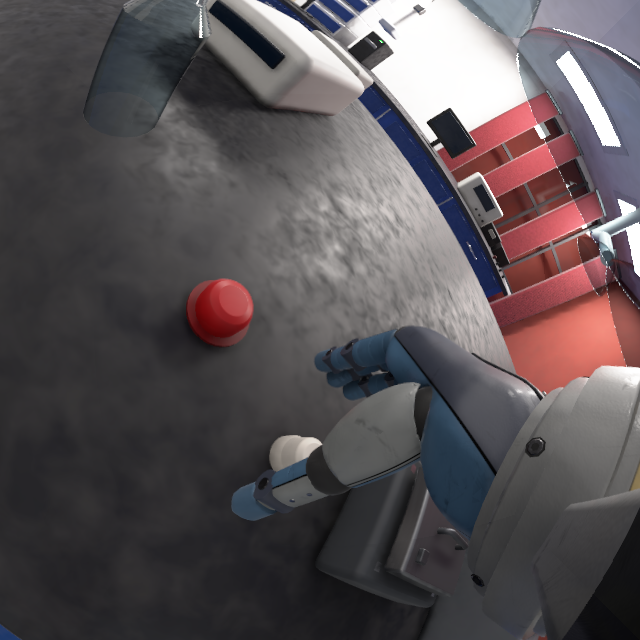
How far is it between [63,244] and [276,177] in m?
0.329

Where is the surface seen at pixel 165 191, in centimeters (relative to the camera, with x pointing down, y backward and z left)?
(-14.2, -26.4, 17.0)

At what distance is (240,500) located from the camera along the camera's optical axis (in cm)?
9.9

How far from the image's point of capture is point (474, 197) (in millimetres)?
2777

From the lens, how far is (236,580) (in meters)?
0.174

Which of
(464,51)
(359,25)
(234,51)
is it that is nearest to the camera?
(234,51)

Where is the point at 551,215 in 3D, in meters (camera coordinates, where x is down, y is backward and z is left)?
(-1.645, -3.292, -3.643)

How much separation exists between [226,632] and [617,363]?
4.894 m

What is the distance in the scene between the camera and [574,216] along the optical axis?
307.9 cm

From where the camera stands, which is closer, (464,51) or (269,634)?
(269,634)

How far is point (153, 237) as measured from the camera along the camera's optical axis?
0.241m

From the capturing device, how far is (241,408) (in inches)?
9.95

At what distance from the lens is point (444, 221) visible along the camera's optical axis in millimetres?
1297

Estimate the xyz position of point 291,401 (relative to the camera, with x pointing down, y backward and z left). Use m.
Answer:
(0.086, -0.296, 0.030)

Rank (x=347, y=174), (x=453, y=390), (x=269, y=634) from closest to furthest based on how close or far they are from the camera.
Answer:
(x=453, y=390), (x=269, y=634), (x=347, y=174)

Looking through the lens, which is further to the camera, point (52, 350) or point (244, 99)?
point (244, 99)

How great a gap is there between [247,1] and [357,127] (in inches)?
24.59

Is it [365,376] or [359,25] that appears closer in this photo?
[365,376]

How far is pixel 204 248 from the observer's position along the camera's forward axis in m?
0.282

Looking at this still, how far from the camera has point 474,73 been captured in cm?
290.4

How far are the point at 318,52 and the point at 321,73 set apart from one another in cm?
9.5

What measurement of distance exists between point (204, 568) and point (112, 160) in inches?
15.98

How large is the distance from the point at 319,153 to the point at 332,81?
0.589 feet
